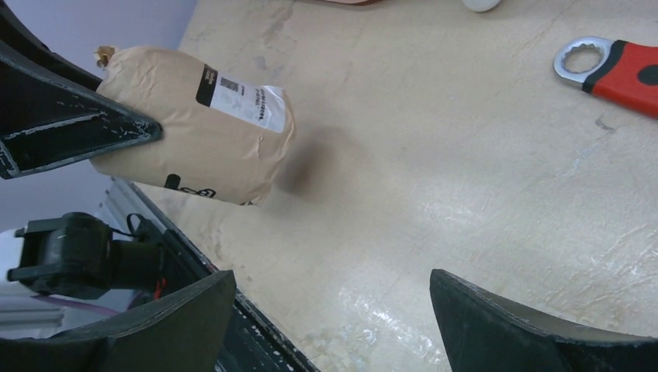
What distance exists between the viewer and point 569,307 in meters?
0.196

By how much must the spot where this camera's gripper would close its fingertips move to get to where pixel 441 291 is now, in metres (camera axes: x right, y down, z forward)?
(0.043, 0.003, -0.018)

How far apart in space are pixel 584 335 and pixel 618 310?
0.532 ft

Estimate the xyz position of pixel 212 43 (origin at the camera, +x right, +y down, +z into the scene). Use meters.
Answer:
(-0.201, -0.244, 0.553)

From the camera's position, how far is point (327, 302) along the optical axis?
0.300 metres

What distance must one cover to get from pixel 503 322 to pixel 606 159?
0.180 m

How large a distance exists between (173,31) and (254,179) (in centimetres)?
54.0

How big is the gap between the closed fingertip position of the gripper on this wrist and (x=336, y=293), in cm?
16.0

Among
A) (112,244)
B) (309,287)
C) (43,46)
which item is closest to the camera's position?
(43,46)

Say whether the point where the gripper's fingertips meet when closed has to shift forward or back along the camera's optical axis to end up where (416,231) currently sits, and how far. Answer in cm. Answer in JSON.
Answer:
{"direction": "forward", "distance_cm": 11.9}

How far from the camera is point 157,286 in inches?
17.63

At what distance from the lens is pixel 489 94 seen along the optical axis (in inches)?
10.04

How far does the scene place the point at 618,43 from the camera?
0.663 feet

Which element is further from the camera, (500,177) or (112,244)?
(112,244)

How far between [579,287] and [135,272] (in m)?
0.462

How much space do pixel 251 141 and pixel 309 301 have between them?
156 millimetres

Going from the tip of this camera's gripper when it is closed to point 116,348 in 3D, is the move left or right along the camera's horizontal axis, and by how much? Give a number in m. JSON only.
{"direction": "left", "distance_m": 0.040}

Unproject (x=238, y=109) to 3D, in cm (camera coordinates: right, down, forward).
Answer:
(-7.2, -6.0, 25.2)

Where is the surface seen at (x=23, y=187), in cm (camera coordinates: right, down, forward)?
(-53.3, -0.4, 56.9)

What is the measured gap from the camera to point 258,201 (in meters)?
0.283

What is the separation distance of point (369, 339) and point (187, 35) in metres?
0.624

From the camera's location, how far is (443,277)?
127 mm

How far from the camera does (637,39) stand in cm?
20.7

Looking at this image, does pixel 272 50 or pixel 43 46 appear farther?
pixel 272 50

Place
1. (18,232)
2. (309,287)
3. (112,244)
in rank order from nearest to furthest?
(309,287), (18,232), (112,244)

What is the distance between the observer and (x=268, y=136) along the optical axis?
0.261 m
